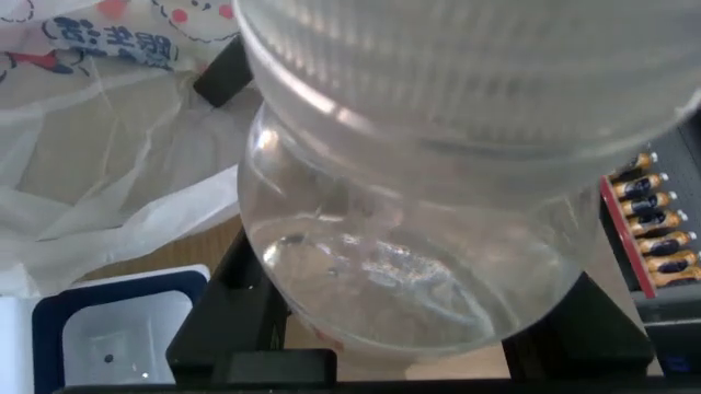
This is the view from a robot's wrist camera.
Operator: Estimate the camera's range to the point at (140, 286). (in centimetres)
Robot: 21.3 cm
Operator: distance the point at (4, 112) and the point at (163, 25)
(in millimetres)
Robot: 158 mm
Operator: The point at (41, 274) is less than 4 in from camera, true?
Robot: no
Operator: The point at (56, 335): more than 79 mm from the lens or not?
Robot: yes
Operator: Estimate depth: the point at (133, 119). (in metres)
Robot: 0.300 m
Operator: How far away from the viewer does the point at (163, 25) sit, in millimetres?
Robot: 343 mm
